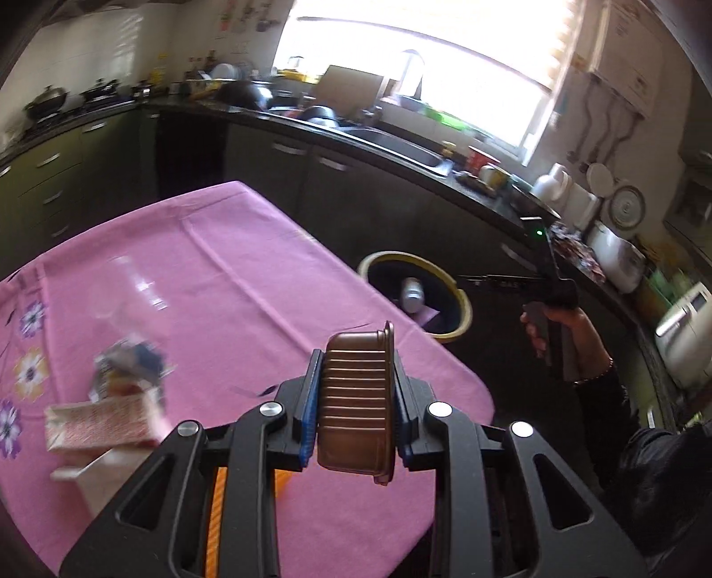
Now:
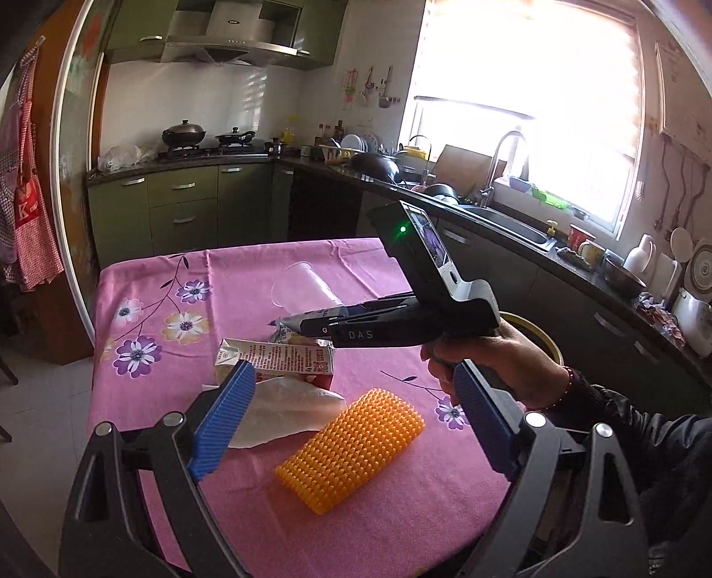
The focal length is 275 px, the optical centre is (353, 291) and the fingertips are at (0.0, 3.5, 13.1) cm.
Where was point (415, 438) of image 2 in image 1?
[288, 479]
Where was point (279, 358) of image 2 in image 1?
[99, 423]
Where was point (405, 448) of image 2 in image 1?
[279, 495]
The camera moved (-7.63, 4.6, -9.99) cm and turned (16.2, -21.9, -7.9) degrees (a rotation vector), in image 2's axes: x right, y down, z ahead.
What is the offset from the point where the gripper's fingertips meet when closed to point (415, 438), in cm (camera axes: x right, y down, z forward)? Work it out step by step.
In image 1: (288, 479)
Lens distortion: too large to triangulate
Depth ≈ 23.0 cm
Right of the camera ≈ 5.9 cm
Down from the camera ≈ 14.0 cm
From the fingertips = (right, down, depth) - fingertips = (5.9, 14.0, 23.0) - (0.0, 3.5, 13.1) = (5.9, 10.5, 9.9) cm
Is that point where the fingertips would close? no
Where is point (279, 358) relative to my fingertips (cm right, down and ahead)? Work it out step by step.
In image 1: (99, 423)
Lens distortion: too large to triangulate
Depth ≈ 24.9 cm
Right of the camera ≈ -7.1 cm
Down from the camera ≈ 6.4 cm
From the fingertips = (right, down, depth) - fingertips = (-7.1, 6.4, 24.9) - (0.0, 3.5, 13.1) = (-7.1, 2.9, 11.8) cm
Is that point where the fingertips would close? no
